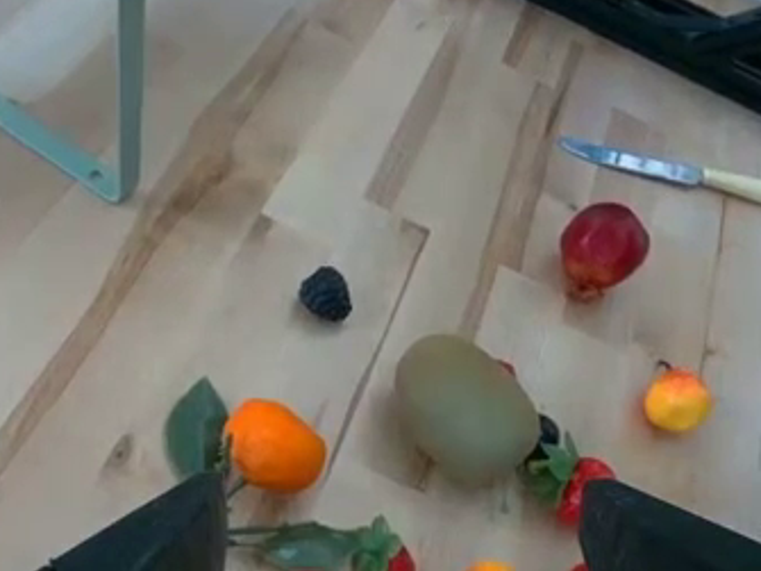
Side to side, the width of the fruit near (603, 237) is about 4.7 cm.
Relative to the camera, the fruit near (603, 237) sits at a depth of 40.3 cm.
